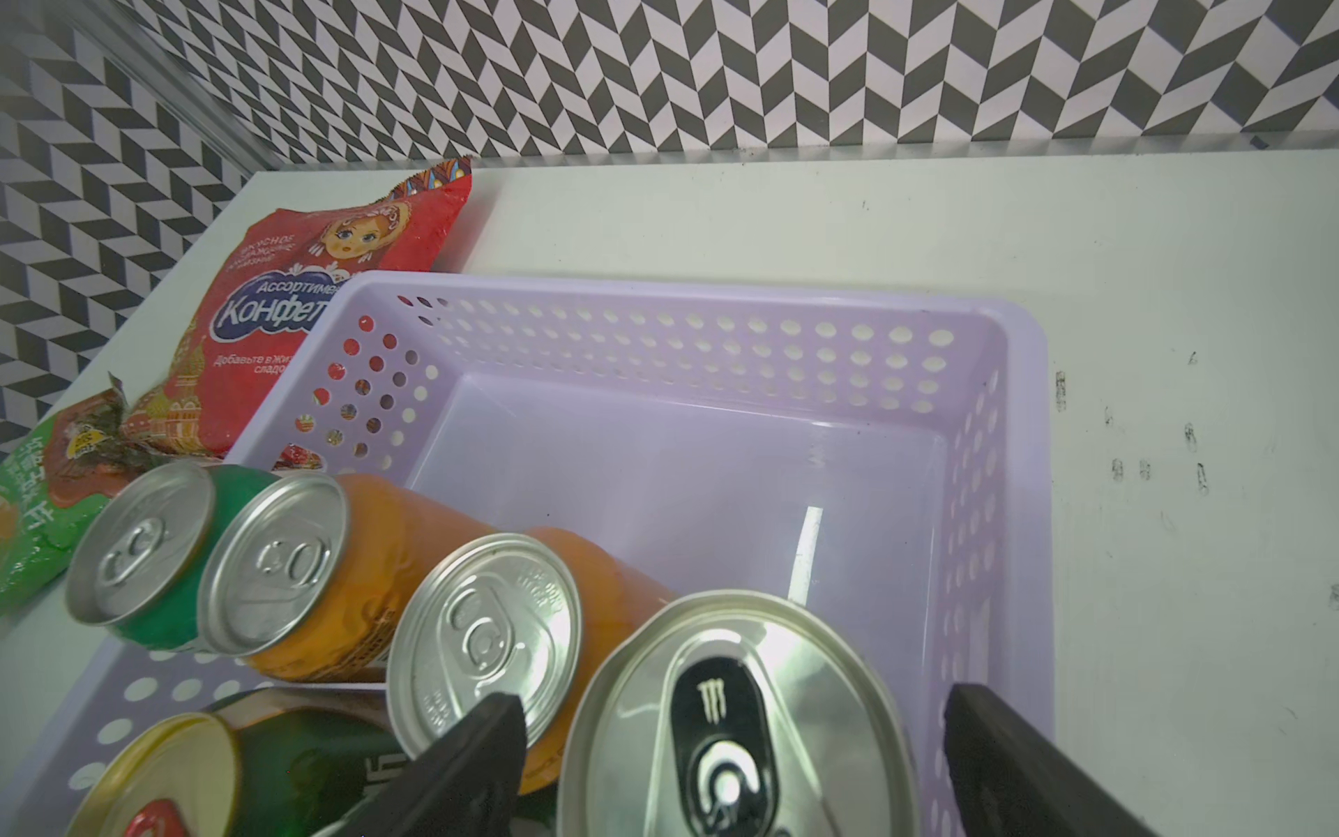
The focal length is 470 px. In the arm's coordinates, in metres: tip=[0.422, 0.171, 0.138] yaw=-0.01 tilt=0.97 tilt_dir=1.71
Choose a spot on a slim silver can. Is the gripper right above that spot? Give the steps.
Slim silver can: pixel (731, 724)
Going straight down, the gripper lands at: (705, 703)
Error right in the picture ≈ 0.008 m
Error up in the picture ≈ -0.003 m
Picture right, in the arm's axes = (cos(yaw), sin(yaw)) = (cos(-0.01), sin(-0.01)) = (1.000, -0.010)
Picture up, in the arm's axes = (-sin(yaw), cos(yaw)) = (0.010, 1.000)
Move = error right × picture right + error up × picture up = 0.008 × (1.000, -0.010) + (-0.003) × (0.010, 1.000) = (0.008, -0.003) m
New position = tip + move = (0.422, 0.171) + (0.008, -0.003) = (0.430, 0.168) m
Distance to move = √(0.008² + (-0.003)²) = 0.009 m
Lined up (within 0.02 m)? 0.009 < 0.02, so yes
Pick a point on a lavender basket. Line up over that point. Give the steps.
Lavender basket: pixel (653, 340)
Going straight down, the gripper lands at: (705, 703)
Error right in the picture ≈ -0.041 m
Error up in the picture ≈ 0.147 m
Picture right, in the arm's axes = (cos(yaw), sin(yaw)) = (cos(-0.01), sin(-0.01)) = (1.000, -0.010)
Picture up, in the arm's axes = (-sin(yaw), cos(yaw)) = (0.010, 1.000)
Move = error right × picture right + error up × picture up = -0.041 × (1.000, -0.010) + 0.147 × (0.010, 1.000) = (-0.040, 0.147) m
New position = tip + move = (0.422, 0.171) + (-0.040, 0.147) = (0.382, 0.318) m
Distance to move = √((-0.040)² + 0.147²) = 0.152 m
Lined up already (within 0.02 m)? 0.152 ≥ 0.02, so no
